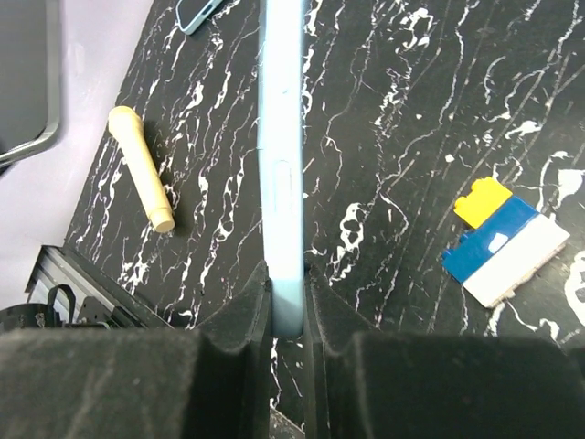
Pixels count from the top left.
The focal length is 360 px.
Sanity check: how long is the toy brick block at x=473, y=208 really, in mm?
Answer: Around 32 mm.
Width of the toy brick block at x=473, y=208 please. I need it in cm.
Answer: Around 1.9 cm.
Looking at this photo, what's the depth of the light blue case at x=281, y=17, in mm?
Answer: Around 117 mm.
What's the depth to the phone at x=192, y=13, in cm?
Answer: Around 53.7 cm.
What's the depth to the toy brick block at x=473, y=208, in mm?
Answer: Around 237 mm.
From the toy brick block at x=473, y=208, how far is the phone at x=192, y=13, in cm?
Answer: Around 50.9 cm.
